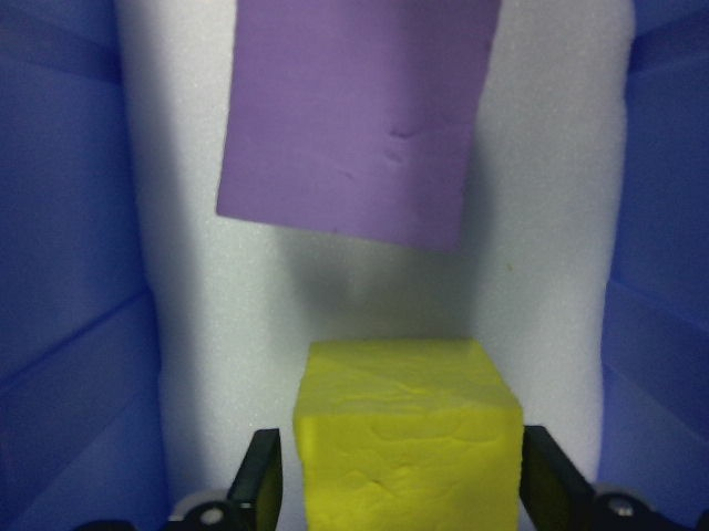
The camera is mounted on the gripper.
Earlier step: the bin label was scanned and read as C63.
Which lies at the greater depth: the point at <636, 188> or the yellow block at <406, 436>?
point at <636, 188>
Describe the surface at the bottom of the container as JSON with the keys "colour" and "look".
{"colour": "white", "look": "soft, foam-like padding"}
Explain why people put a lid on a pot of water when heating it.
A lid traps heat and steam, so the water boils faster.
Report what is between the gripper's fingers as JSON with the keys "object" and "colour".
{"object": "block", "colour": "yellow"}
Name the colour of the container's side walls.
Blue
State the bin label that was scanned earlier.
C63
